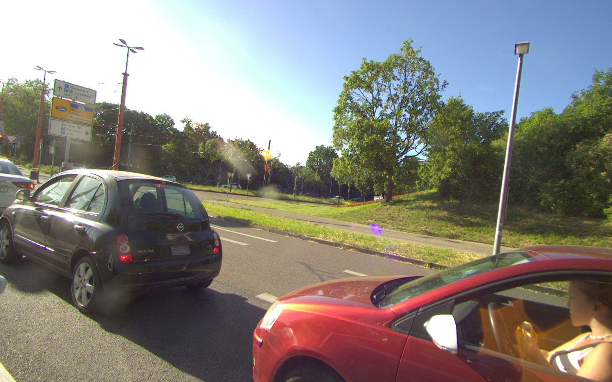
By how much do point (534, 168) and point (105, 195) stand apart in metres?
21.4

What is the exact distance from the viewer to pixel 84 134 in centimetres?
2080

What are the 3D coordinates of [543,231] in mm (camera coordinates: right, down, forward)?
(11439, 1887, 15358)

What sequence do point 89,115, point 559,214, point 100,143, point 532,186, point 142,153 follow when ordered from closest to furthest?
point 559,214 → point 532,186 → point 89,115 → point 142,153 → point 100,143

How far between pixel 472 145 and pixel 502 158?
75.0 inches

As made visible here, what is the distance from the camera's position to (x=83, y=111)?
20.7 metres

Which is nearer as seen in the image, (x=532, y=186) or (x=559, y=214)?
(x=559, y=214)

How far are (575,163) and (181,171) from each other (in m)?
69.2

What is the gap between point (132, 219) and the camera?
11.5ft

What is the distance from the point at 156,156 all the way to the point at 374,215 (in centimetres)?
5714

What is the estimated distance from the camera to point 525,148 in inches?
741

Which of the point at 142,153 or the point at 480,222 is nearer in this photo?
the point at 480,222

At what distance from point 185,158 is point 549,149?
65.4 meters

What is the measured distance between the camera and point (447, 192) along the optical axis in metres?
22.2

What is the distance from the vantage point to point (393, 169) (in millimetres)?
20460

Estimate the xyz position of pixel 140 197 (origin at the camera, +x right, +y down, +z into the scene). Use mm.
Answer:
(-2286, 81, 4442)

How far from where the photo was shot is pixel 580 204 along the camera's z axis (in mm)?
16276

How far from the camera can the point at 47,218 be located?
401 cm

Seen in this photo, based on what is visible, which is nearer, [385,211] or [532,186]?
[532,186]

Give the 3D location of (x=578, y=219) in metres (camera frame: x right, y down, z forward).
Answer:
(13.72, 1.38, 16.04)

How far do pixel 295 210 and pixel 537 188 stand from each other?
17346mm

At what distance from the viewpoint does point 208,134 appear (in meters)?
76.8

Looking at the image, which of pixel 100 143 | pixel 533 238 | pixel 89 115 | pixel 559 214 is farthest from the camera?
pixel 100 143
